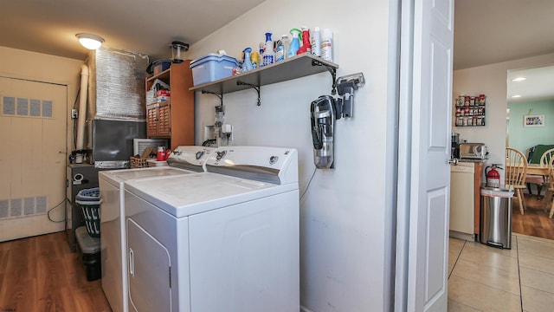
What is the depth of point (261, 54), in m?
1.840
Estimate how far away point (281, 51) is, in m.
1.633
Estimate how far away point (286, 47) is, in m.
1.667
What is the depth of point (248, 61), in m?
1.938
